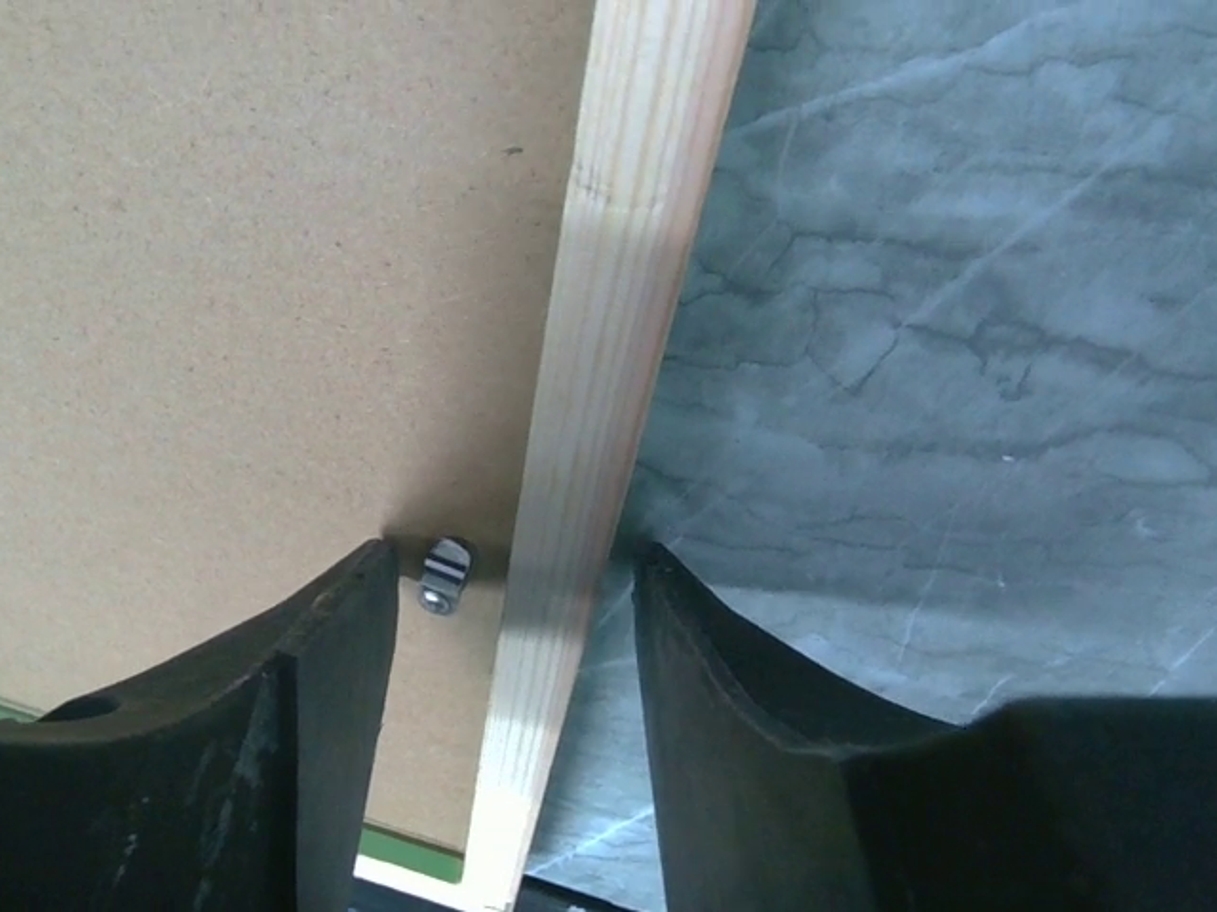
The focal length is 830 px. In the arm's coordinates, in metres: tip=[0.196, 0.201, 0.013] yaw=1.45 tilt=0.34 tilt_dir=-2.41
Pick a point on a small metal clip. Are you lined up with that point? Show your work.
Small metal clip: pixel (449, 559)
Where the gripper would land: (513, 555)
Offset right in the picture ~ -0.011 m
Offset up in the picture ~ 0.000 m
Picture right, in the arm's axes = (cos(yaw), sin(yaw)) = (cos(1.45), sin(1.45)) = (0.121, 0.993)
Picture up, in the arm's axes = (-sin(yaw), cos(yaw)) = (-0.993, 0.121)
Move = offset right * picture right + offset up * picture up = -0.011 * (0.121, 0.993) + 0.000 * (-0.993, 0.121) = (-0.001, -0.011) m
New position = tip + move = (0.196, 0.201) + (-0.001, -0.011) = (0.195, 0.190) m
Distance to move = sqrt((-0.001)**2 + (-0.011)**2) = 0.011 m
Lined up (within 0.02 m)? 0.011 < 0.02, so yes
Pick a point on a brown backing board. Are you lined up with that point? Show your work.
Brown backing board: pixel (147, 236)
Where the gripper would land: (513, 555)
Offset right in the picture ~ -0.056 m
Offset up in the picture ~ 0.056 m
Picture right, in the arm's axes = (cos(yaw), sin(yaw)) = (cos(1.45), sin(1.45)) = (0.121, 0.993)
Picture up, in the arm's axes = (-sin(yaw), cos(yaw)) = (-0.993, 0.121)
Move = offset right * picture right + offset up * picture up = -0.056 * (0.121, 0.993) + 0.056 * (-0.993, 0.121) = (-0.062, -0.049) m
New position = tip + move = (0.196, 0.201) + (-0.062, -0.049) = (0.134, 0.152) m
Distance to move = sqrt((-0.062)**2 + (-0.049)**2) = 0.079 m
Lined up (within 0.02 m)? 0.079 >= 0.02, so no
